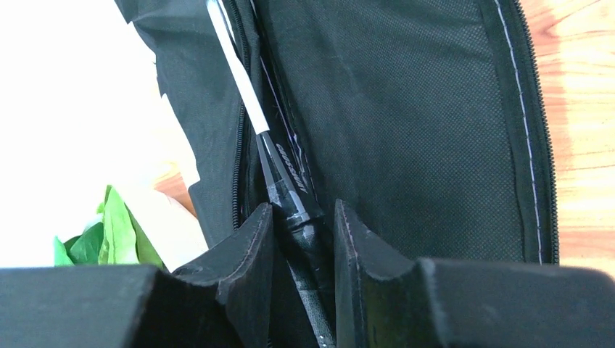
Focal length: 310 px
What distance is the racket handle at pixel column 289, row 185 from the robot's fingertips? The Euclidean distance from the gripper fingertips to the racket handle at pixel column 289, row 185 is 17 mm.
